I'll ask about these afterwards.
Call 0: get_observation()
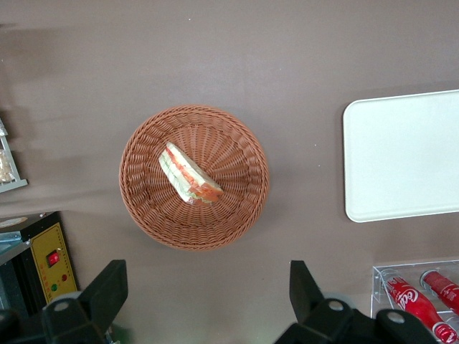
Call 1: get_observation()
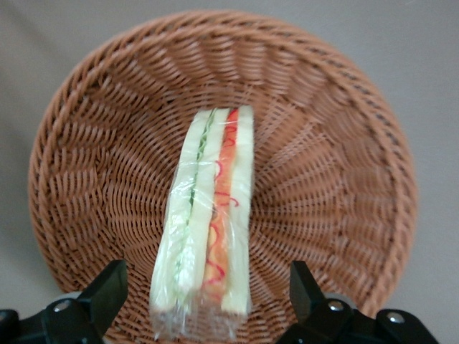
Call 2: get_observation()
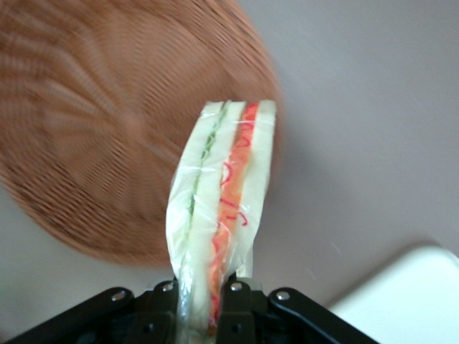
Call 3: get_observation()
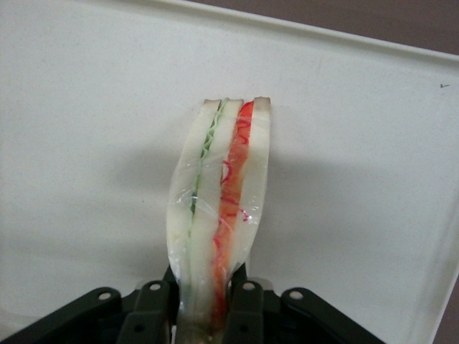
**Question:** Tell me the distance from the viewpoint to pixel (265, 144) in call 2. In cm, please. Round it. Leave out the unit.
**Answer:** 15

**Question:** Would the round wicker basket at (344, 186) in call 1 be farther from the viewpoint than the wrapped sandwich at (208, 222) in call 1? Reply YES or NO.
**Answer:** YES

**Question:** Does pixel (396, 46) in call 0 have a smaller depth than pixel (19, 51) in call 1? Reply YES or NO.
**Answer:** NO

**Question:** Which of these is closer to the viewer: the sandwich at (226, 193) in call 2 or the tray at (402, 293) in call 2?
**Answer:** sandwich

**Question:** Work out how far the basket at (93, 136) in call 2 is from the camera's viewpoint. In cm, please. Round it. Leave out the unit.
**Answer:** 31

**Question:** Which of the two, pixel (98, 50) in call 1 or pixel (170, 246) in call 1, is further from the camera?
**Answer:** pixel (98, 50) in call 1

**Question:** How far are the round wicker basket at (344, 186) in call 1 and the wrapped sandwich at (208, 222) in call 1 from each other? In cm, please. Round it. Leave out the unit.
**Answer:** 14

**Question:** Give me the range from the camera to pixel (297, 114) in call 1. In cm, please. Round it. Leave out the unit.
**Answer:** 23

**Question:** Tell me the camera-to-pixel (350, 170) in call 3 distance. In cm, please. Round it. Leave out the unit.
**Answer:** 21

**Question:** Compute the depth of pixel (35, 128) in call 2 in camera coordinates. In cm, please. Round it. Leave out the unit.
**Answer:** 30

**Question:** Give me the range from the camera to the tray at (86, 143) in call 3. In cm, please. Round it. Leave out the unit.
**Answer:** 19

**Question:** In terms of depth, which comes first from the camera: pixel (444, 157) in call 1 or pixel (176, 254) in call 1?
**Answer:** pixel (176, 254) in call 1

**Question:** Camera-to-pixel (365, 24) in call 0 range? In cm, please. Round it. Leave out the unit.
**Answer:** 54

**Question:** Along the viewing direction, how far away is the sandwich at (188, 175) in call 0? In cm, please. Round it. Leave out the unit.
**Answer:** 49

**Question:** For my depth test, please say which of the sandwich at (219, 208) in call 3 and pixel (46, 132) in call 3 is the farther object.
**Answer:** pixel (46, 132) in call 3

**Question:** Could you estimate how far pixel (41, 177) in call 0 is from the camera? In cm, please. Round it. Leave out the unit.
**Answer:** 60

